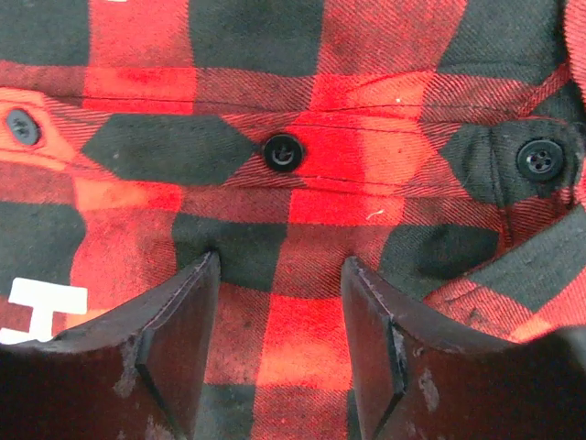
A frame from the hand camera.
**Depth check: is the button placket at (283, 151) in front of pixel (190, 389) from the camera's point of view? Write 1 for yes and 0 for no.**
0

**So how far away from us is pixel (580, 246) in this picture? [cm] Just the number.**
11.5

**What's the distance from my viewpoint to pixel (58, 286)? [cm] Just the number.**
14.9

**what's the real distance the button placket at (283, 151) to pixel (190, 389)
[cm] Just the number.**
7.6

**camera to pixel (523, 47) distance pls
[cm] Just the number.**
11.5

